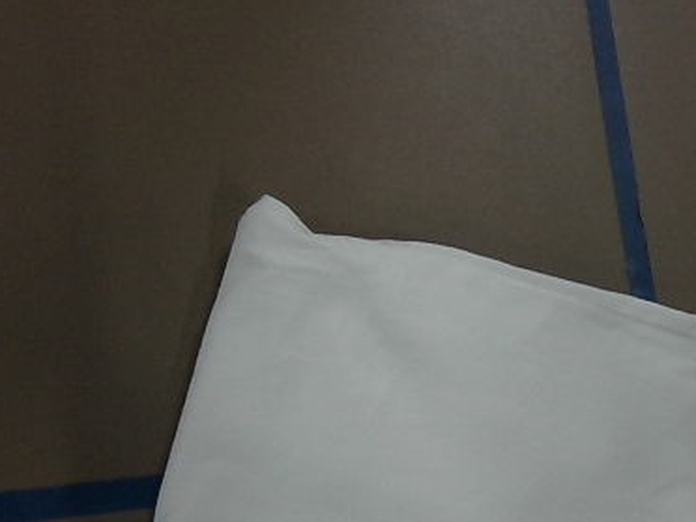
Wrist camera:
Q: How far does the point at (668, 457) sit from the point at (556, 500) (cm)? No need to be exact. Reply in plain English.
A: It comes to 5 centimeters.
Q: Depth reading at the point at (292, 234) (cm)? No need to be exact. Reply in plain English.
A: 30 centimeters.
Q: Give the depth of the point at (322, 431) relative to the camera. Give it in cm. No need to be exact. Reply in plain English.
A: Somewhere near 28 centimeters.
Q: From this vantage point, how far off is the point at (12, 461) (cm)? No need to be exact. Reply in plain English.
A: Its depth is about 27 centimeters.
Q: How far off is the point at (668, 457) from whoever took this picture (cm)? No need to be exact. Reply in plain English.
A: The depth is 30 centimeters.
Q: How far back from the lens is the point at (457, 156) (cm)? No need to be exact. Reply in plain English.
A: Estimated at 32 centimeters.
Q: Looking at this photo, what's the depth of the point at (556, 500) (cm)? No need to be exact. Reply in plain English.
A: Roughly 29 centimeters from the viewpoint.
